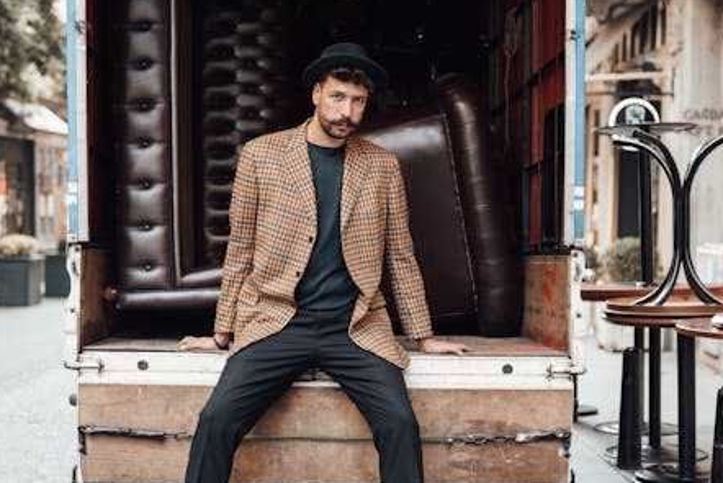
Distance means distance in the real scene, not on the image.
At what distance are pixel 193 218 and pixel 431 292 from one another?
53.8 inches

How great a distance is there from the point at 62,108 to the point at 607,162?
18.7 meters

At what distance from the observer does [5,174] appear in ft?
92.7

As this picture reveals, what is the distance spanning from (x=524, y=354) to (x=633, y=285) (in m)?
2.69

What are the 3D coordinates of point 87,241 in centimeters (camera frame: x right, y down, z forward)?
(-121, 0, 475)

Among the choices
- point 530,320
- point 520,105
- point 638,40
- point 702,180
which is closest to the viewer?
point 530,320

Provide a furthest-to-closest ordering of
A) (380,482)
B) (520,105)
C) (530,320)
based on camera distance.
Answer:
(520,105), (530,320), (380,482)

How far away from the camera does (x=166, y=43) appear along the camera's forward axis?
17.4ft

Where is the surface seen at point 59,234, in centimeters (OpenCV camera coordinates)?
(-952, -21, 3377)

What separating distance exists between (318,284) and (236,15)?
2333mm

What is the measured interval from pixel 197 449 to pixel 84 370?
67cm

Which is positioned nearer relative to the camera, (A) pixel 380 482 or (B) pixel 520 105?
(A) pixel 380 482

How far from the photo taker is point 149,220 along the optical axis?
17.2ft

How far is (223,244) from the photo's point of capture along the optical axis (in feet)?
19.4

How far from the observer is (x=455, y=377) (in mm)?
4379

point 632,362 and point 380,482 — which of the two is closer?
point 380,482

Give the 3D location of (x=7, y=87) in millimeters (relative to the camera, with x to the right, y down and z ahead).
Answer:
(-7866, -3414, 23900)

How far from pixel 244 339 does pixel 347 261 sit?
0.53m

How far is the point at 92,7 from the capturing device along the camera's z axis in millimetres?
5052

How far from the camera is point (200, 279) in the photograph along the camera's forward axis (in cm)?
527

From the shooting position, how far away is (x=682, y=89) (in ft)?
44.0

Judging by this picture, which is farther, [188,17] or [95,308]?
[188,17]

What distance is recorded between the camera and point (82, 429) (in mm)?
4354
